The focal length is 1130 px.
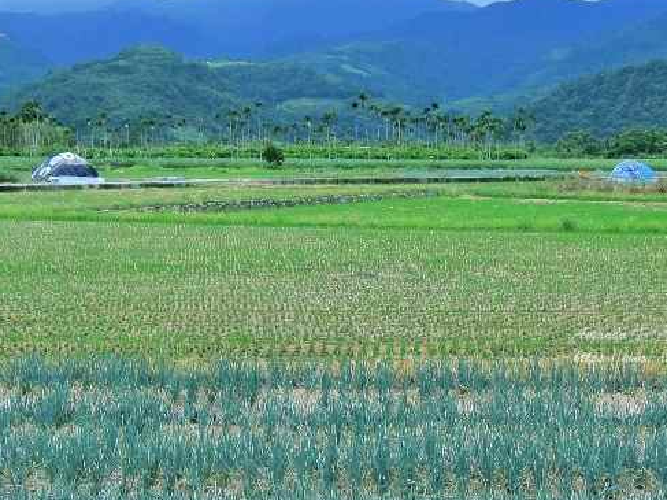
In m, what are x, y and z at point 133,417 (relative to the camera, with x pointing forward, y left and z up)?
(10.28, 1.80, -1.51)

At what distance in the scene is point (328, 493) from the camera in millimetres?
7886

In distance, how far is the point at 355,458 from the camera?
28.5ft

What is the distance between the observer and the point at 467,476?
329 inches

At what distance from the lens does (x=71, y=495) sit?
751cm

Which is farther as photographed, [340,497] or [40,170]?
[40,170]

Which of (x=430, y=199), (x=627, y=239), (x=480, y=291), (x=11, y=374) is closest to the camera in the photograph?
(x=11, y=374)

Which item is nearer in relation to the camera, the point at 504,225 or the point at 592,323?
the point at 592,323

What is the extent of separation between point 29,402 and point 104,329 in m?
6.17

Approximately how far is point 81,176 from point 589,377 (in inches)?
2249

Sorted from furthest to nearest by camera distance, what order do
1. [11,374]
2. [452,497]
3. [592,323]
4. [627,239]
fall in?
[627,239], [592,323], [11,374], [452,497]

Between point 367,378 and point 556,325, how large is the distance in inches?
252

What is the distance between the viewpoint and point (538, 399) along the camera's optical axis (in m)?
10.8

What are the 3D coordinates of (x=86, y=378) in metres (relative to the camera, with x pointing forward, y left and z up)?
(12.25, 2.64, -1.39)

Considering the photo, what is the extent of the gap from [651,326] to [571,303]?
2.62 meters

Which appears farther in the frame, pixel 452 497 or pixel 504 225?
pixel 504 225

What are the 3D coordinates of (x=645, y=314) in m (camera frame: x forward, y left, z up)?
(18.75, -5.24, -1.08)

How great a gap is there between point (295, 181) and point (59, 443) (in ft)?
179

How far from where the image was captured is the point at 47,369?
40.8ft

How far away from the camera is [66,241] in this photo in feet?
104

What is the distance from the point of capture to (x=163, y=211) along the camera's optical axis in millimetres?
42895

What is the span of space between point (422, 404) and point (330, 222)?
91.2 ft

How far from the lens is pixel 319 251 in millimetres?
29340
